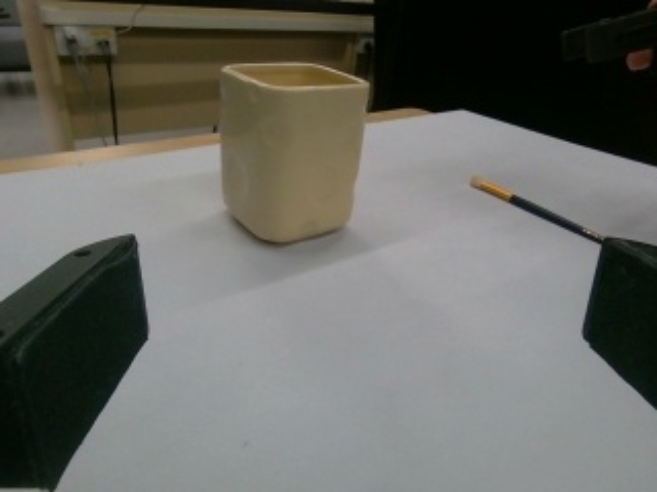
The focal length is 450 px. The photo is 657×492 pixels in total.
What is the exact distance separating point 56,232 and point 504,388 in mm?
307

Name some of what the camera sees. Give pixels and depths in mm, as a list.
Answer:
- cup [294, 148]: 281 mm

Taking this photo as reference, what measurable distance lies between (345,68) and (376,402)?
1.958m

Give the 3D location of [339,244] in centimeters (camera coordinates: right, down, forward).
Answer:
(0.8, -0.1, 33.4)

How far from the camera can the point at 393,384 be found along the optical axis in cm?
22.1

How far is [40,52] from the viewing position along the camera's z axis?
1.477m

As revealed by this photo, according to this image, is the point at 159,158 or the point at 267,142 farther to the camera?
the point at 159,158

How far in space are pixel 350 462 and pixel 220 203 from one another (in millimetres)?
251

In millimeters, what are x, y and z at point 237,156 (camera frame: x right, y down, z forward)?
(-63, -62, 308)

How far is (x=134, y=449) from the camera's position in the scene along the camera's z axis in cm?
17.7

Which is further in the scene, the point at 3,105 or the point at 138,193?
the point at 3,105

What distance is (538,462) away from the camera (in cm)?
19.1

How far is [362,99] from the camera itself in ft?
0.971

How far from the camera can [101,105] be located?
1484mm

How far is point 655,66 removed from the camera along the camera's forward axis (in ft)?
1.124

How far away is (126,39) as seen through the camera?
1431mm

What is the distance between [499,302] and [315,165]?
5.89 inches

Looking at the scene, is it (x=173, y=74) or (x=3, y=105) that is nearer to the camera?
(x=173, y=74)
